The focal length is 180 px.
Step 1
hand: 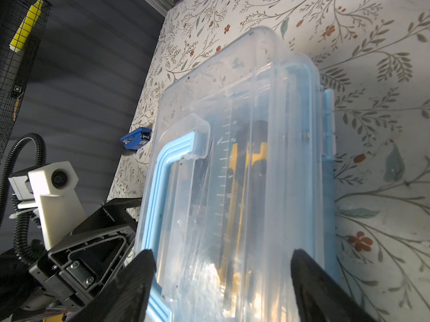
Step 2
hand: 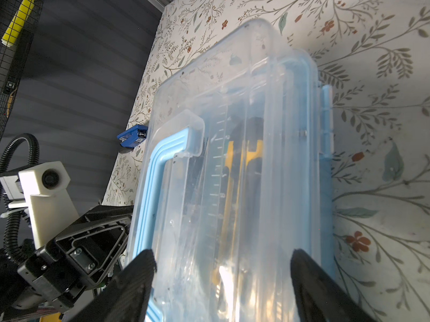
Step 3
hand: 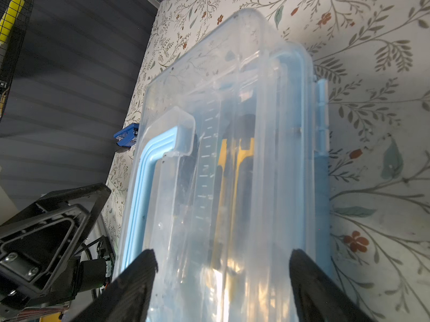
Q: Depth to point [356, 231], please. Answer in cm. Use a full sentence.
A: The camera depth at point [356, 231] is 14.3 centimetres.
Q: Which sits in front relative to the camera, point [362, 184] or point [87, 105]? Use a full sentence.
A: In the comparison between point [362, 184] and point [87, 105], the closer to the camera is point [362, 184].
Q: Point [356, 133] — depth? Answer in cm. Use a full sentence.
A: From where the picture was taken, point [356, 133] is about 15.4 centimetres away.
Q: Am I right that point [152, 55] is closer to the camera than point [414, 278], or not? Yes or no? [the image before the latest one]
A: No.
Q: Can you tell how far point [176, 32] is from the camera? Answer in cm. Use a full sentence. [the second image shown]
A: The z-distance from the camera to point [176, 32] is 50.7 centimetres.
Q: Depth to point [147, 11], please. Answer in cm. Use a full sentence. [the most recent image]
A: Point [147, 11] appears at a camera distance of 64.7 centimetres.
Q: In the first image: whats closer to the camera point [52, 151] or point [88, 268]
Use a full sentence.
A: Of point [88, 268] and point [52, 151], the one nearer the lens is point [88, 268].
